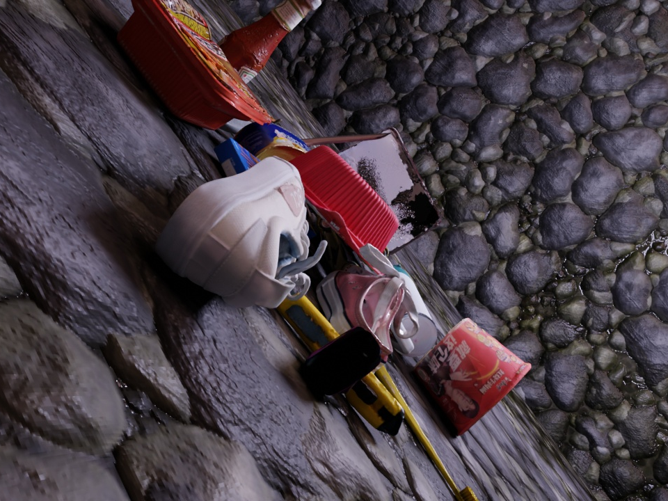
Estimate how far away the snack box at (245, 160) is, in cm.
75.2
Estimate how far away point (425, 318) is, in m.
0.95
